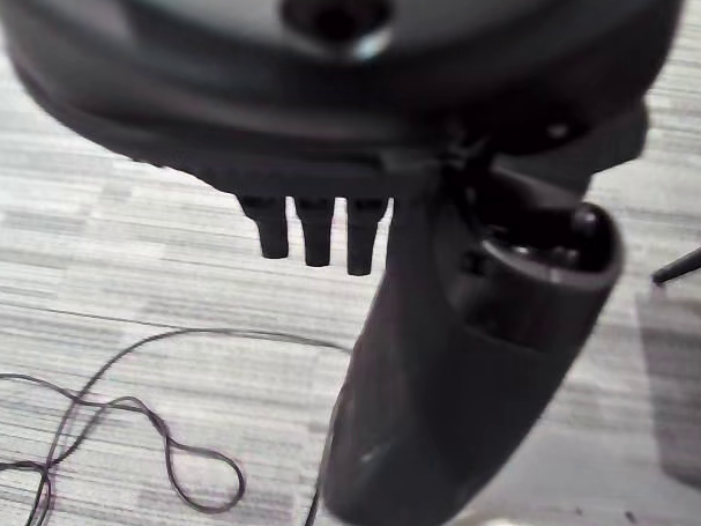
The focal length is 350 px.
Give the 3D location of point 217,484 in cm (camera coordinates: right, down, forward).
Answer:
(-21.2, 35.5, 55.2)

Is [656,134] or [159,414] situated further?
[656,134]

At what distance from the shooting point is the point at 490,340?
0.078 metres

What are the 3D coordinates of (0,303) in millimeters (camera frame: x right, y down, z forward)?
(-664, 77, 664)

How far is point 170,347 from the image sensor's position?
2.068ft

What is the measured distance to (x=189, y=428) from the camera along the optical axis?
58.2 centimetres

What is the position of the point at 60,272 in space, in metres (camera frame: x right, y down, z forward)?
(-0.563, 0.019, 0.686)

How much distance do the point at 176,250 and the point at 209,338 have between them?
0.640ft

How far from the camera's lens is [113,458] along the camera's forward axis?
22.27 inches

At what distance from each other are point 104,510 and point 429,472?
0.672m

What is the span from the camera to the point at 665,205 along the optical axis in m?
0.728

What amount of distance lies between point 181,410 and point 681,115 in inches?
48.84

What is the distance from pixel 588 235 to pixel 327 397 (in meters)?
0.579

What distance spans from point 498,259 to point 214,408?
2.093ft

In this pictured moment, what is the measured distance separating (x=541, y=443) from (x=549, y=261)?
645 millimetres

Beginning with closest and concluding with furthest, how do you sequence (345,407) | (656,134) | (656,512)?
1. (345,407)
2. (656,512)
3. (656,134)

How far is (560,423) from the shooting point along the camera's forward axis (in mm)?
579

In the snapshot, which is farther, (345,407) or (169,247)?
(169,247)

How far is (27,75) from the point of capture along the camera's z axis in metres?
0.060

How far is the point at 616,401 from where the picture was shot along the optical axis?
0.591 meters

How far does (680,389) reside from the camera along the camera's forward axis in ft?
1.963

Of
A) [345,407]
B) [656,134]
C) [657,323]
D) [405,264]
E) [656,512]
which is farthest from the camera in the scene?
[656,134]

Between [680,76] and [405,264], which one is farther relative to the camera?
[680,76]
